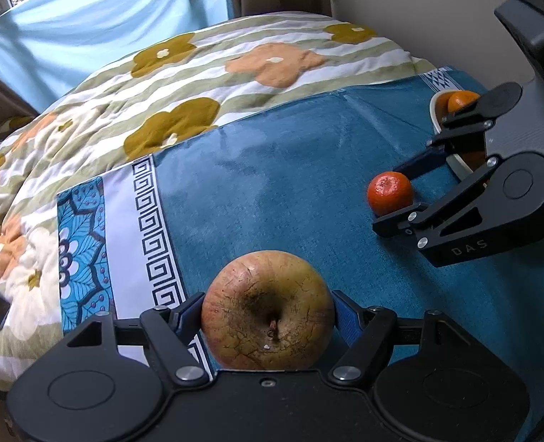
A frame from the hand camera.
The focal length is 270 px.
### which one closer to camera, point (287, 81) or point (456, 241)?
Of point (287, 81) and point (456, 241), nearest the camera position is point (456, 241).

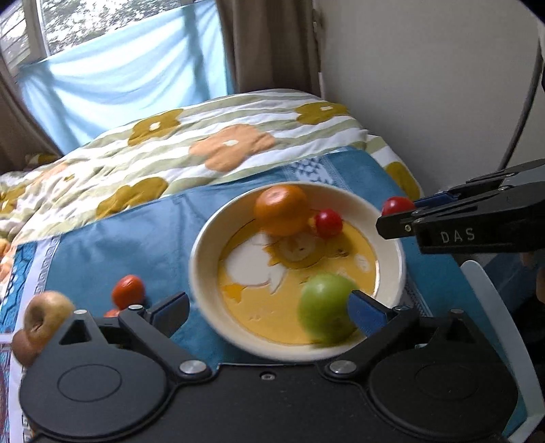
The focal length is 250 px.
### which one closer to camera, point (181, 59) or point (145, 279)?
Of point (181, 59) and point (145, 279), nearest the camera position is point (145, 279).

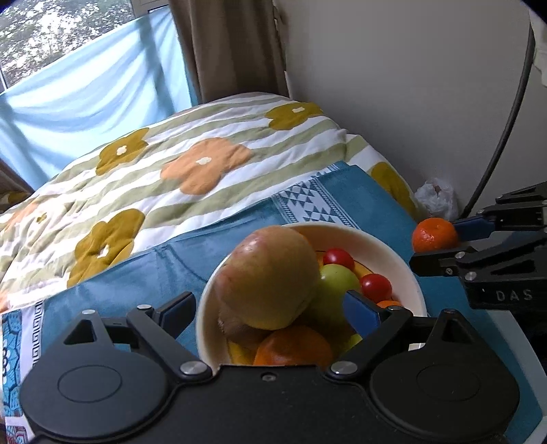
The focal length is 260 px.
### which one closer to camera, point (143, 77) or point (387, 58)?
Of point (143, 77) and point (387, 58), nearest the camera position is point (387, 58).

